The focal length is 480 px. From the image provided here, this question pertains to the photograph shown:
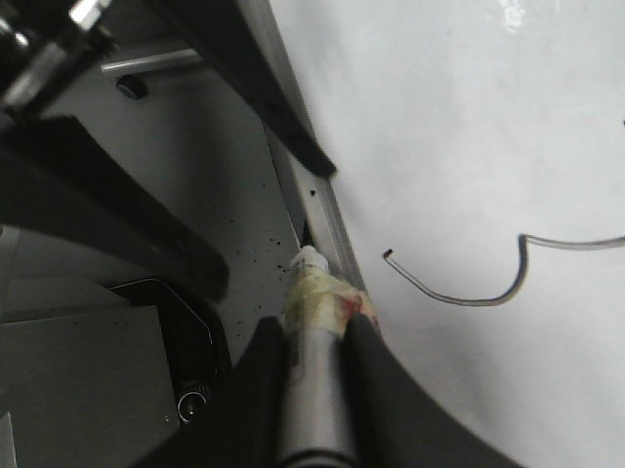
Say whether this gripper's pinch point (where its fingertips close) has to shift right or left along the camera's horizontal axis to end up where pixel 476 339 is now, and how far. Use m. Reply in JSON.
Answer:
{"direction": "right", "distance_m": 0.066}

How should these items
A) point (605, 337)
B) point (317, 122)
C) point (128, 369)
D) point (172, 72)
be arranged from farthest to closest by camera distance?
point (172, 72) > point (128, 369) > point (317, 122) > point (605, 337)

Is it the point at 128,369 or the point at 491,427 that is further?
the point at 128,369

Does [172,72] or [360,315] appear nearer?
[360,315]

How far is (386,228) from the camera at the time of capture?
228 millimetres

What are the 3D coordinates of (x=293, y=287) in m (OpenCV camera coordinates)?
(-0.006, 0.017, 0.130)

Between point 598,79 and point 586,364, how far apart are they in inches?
4.01

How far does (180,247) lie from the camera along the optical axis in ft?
0.458

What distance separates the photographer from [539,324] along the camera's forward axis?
0.184 m

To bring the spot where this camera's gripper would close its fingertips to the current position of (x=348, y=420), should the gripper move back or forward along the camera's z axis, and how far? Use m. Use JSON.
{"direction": "back", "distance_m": 0.035}

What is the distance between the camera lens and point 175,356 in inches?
42.22

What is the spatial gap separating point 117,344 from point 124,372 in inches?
1.93

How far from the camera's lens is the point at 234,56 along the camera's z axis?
0.144 metres

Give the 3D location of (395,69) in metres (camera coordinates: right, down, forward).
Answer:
(0.037, -0.072, 0.222)

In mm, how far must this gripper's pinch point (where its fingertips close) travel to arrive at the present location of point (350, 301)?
18

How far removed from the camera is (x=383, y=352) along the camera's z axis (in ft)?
0.310

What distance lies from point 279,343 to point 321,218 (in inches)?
5.96

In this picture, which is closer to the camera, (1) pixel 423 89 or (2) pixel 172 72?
(1) pixel 423 89

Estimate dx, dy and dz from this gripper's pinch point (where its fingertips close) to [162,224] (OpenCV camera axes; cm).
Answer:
(-4.4, -3.2, 1.8)

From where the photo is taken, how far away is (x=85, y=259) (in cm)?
123.6

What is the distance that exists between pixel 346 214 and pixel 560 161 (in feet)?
0.327

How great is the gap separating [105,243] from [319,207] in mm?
134

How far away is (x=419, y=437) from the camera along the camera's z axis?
67mm

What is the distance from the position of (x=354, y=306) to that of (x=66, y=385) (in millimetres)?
591

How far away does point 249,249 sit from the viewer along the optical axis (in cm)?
119.9

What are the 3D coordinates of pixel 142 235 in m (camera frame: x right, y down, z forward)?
(-0.046, 0.003, 0.128)

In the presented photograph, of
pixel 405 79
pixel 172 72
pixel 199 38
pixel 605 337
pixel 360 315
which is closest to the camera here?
pixel 360 315
